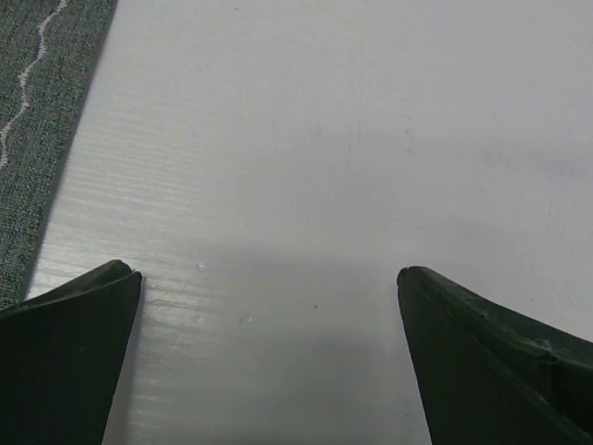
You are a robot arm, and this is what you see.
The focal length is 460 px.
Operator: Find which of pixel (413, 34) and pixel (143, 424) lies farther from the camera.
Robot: Pixel (413, 34)
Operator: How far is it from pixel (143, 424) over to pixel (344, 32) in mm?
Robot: 166 mm
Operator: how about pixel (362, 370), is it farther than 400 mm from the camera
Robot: No
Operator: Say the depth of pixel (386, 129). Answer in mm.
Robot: 183 mm
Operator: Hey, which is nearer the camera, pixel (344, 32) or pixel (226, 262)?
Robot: Pixel (226, 262)
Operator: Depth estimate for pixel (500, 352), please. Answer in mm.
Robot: 87 mm
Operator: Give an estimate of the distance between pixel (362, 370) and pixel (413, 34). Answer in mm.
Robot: 140 mm
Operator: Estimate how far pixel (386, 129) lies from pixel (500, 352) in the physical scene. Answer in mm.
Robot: 113 mm
